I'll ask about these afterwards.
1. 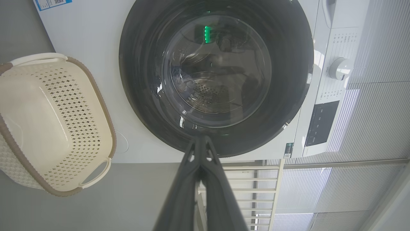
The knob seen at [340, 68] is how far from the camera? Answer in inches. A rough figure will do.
14 inches.
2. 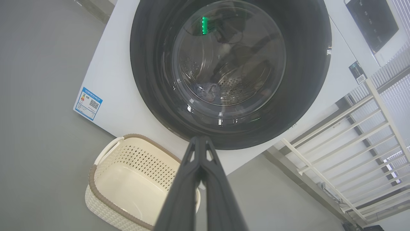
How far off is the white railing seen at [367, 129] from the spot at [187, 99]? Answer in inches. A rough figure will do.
~64 inches
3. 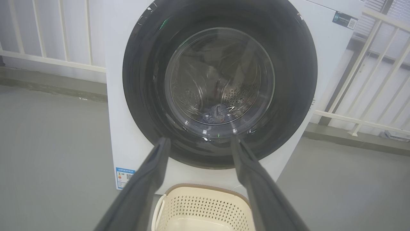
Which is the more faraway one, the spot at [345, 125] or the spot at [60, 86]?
Farther: the spot at [345, 125]
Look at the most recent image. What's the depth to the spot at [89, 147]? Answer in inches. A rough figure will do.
Roughly 29 inches from the viewpoint.
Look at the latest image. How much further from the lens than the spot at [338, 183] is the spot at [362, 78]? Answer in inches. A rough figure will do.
by 14 inches
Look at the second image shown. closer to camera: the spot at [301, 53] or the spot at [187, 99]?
The spot at [301, 53], I think.
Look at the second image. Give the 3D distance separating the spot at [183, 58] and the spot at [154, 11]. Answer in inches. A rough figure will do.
Close to 5 inches.
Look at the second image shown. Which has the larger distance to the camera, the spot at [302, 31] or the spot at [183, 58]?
The spot at [183, 58] lies farther out.
